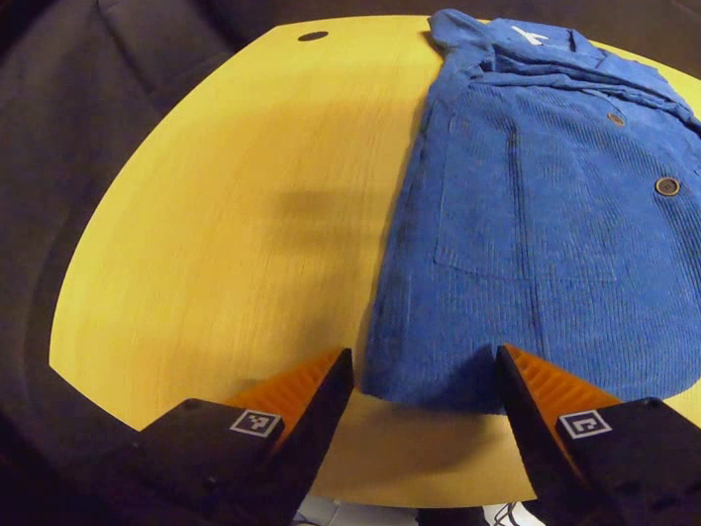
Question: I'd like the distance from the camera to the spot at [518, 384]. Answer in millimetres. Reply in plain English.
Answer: In this image, the depth of the spot at [518, 384] is roughly 101 mm.

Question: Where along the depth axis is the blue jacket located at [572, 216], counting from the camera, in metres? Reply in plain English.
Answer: The camera sees the blue jacket located at [572, 216] at a depth of 0.164 m.

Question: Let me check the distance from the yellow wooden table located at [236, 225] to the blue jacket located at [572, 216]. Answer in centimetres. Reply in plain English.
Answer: The segment joining the yellow wooden table located at [236, 225] and the blue jacket located at [572, 216] has a length of 24.1 cm.

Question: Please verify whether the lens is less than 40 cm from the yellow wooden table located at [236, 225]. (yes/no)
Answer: Yes

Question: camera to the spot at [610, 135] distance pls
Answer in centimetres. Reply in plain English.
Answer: The distance between the lens and the spot at [610, 135] is 18.4 cm.

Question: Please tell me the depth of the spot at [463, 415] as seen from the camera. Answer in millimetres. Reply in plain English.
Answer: Seen from the camera, the spot at [463, 415] lies at a depth of 136 mm.

